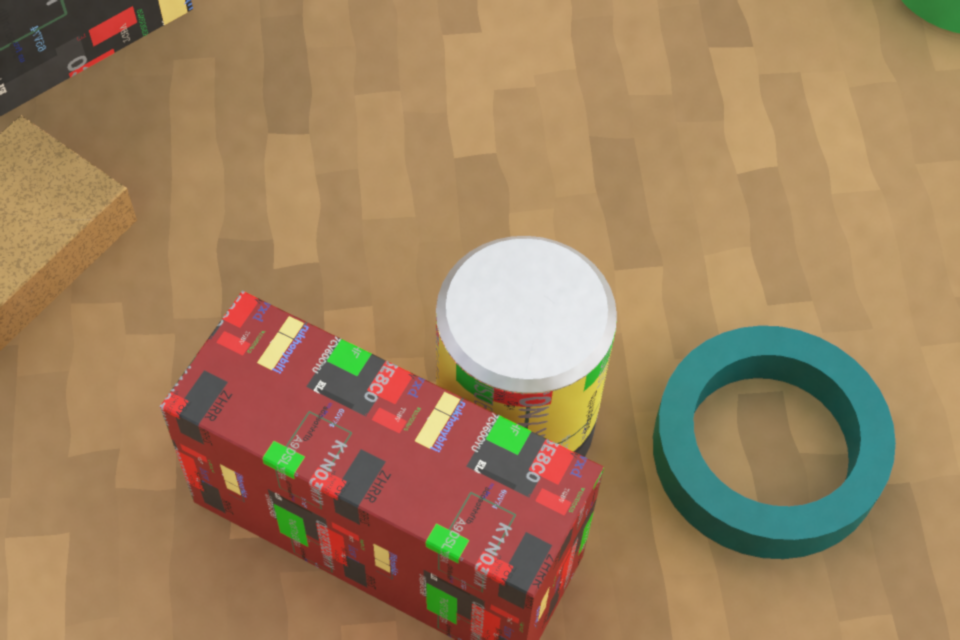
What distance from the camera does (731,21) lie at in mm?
839

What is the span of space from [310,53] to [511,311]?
0.880 feet

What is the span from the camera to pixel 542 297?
24.45 inches

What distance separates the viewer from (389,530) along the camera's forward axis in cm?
58.8

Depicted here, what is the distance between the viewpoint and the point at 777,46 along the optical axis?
2.727 ft

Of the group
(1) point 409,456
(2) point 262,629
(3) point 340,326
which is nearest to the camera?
(1) point 409,456

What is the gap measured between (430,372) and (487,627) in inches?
5.74

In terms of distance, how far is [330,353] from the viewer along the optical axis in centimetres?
61.7

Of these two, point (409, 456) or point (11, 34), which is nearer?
point (409, 456)

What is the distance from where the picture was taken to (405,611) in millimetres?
664

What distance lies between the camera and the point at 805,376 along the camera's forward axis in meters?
0.72

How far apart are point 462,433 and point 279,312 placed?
9.3 centimetres

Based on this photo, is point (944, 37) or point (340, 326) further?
point (944, 37)

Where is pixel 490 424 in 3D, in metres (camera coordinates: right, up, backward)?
(0.004, -0.041, -0.603)

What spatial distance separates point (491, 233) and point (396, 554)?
21.4 cm

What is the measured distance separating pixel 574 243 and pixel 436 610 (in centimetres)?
21.4

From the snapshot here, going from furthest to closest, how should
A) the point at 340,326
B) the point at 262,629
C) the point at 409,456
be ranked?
the point at 340,326 → the point at 262,629 → the point at 409,456

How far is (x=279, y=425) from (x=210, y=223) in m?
0.20

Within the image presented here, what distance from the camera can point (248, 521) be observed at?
67.2cm

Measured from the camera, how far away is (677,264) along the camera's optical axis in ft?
2.49

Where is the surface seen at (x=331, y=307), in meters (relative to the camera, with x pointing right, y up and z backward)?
(-0.073, 0.006, -0.743)

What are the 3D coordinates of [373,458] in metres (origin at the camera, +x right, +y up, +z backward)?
(-0.042, -0.054, -0.595)

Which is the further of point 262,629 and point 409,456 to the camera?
point 262,629
